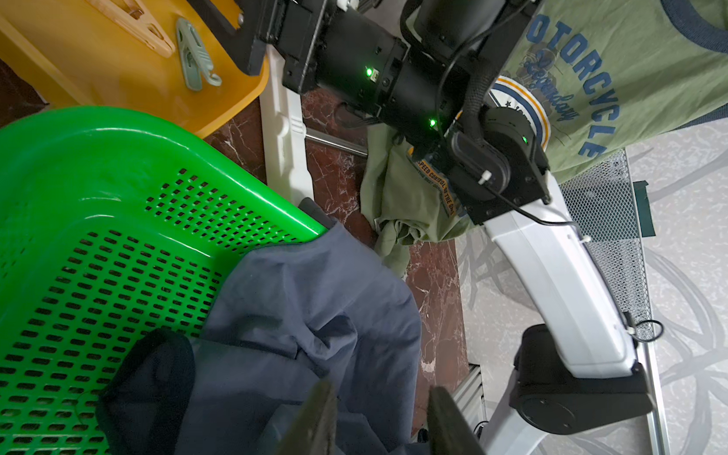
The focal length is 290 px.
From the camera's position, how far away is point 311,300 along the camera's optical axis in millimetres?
278

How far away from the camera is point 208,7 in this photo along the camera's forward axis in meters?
0.19

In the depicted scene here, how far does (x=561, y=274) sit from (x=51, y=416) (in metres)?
0.37

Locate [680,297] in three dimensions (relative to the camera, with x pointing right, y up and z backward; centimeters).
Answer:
(64.5, -13.3, -55.1)

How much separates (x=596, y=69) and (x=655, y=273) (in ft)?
1.63

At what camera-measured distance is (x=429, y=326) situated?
60.5 cm

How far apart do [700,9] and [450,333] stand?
2.007 ft

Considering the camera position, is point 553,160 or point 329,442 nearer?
point 329,442

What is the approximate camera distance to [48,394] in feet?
0.64

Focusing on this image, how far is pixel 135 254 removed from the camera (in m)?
0.24

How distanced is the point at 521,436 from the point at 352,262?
304mm

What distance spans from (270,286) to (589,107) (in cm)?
41.4

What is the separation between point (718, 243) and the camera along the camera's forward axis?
52.3cm

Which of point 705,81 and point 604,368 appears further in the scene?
point 705,81

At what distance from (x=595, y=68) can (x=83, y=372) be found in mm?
547

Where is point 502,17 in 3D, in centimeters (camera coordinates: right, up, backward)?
(8.5, 12.0, -17.8)

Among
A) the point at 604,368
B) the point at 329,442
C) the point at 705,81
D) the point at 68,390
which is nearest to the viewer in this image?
the point at 329,442

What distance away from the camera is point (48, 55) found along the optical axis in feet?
0.72

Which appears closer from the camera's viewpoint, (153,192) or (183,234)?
(153,192)

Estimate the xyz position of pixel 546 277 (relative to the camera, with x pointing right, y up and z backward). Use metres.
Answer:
(0.157, -0.041, -0.241)

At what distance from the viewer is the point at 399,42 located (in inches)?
8.49

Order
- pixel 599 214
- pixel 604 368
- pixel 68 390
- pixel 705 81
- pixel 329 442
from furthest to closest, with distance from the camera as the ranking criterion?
pixel 599 214 > pixel 705 81 > pixel 604 368 > pixel 68 390 > pixel 329 442

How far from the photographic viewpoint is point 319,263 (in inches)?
10.77
